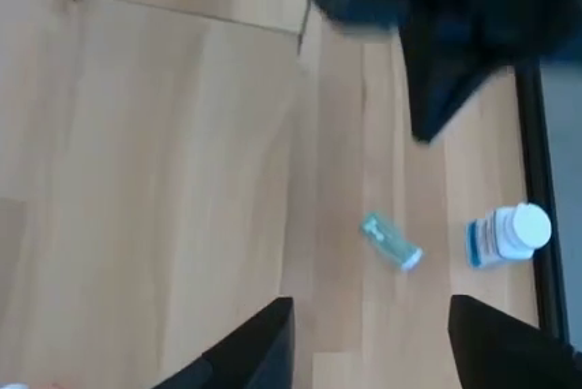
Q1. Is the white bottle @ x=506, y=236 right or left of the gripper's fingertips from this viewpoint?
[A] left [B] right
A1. B

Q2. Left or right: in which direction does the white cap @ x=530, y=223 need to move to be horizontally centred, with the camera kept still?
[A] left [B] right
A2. A

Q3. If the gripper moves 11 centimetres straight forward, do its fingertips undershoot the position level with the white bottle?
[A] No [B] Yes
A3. B

